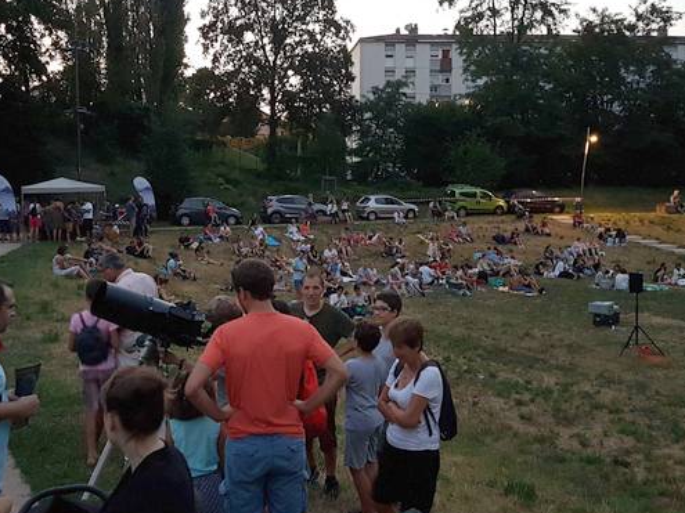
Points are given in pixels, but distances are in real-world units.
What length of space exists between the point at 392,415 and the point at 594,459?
16.2 feet

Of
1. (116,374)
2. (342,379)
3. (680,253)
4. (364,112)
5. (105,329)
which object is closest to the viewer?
(116,374)

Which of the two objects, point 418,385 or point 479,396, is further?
point 479,396

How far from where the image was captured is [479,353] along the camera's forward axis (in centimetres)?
1411

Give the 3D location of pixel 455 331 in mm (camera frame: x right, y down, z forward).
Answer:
(2327, 1535, 16377)

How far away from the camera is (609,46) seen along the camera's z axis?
51.2 metres

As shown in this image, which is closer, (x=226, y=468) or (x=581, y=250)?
(x=226, y=468)

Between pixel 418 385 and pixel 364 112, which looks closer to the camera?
pixel 418 385

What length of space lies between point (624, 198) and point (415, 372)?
1830 inches

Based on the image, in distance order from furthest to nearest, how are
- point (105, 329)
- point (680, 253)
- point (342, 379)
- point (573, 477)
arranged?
1. point (680, 253)
2. point (573, 477)
3. point (105, 329)
4. point (342, 379)

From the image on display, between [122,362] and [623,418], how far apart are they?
6.83 metres

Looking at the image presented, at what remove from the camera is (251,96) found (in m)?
48.4

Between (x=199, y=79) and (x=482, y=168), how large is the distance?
1808cm

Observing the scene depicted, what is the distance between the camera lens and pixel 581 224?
34.7 metres

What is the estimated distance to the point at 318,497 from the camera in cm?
571

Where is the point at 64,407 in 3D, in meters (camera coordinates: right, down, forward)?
(-2.68, 1.45, 7.55)

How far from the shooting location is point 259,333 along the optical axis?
3625mm

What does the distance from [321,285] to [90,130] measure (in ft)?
131

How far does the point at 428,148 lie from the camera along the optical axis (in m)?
49.5

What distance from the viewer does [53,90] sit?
1590 inches

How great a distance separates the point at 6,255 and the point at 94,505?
742 inches

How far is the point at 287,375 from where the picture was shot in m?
3.68

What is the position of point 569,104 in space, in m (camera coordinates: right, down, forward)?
(14.63, -9.82, 51.61)
